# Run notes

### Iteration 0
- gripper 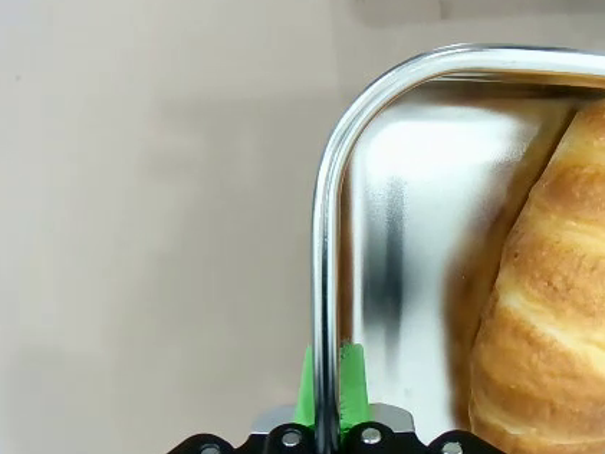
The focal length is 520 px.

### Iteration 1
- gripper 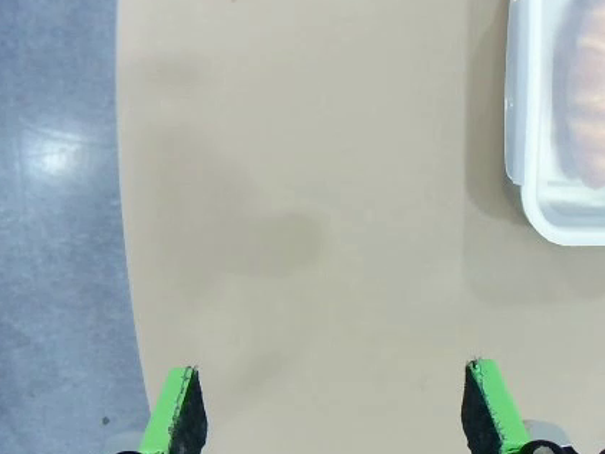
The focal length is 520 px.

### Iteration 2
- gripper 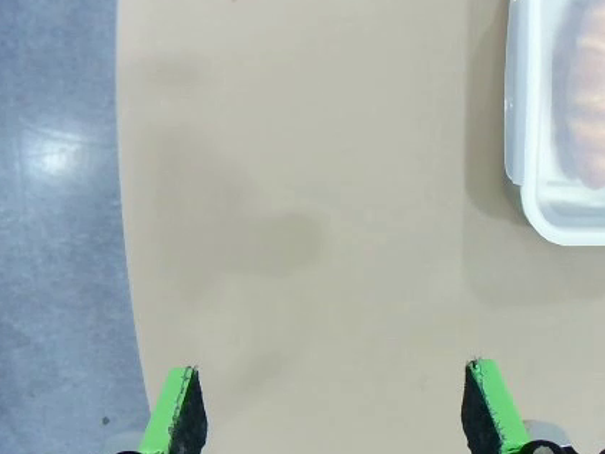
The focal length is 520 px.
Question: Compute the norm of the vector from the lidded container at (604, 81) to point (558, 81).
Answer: 1.5 inches

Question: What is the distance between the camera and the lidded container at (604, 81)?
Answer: 12.3 inches

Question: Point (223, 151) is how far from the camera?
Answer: 12.7 inches

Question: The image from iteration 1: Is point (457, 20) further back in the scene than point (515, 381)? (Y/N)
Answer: N

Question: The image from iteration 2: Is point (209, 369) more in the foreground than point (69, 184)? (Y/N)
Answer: Y

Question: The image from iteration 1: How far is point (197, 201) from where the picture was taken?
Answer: 13.0 inches

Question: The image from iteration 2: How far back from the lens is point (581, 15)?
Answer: 11.9 inches

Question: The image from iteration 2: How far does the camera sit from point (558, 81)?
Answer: 12.3 inches

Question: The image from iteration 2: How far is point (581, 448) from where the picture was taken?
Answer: 14.9 inches

